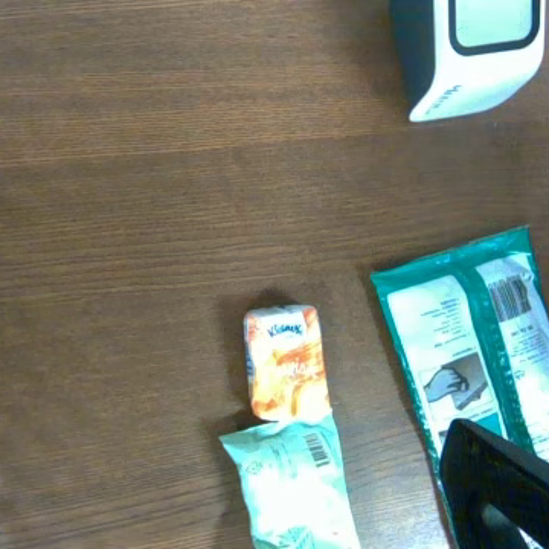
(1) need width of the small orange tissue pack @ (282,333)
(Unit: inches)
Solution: 2.1 inches
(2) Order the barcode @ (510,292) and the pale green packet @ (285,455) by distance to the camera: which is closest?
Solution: The pale green packet
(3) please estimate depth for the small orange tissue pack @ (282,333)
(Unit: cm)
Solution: 34.7 centimetres
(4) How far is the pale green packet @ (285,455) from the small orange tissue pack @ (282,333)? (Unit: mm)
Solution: 82 millimetres
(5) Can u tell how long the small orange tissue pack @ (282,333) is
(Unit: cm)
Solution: 8.0 centimetres
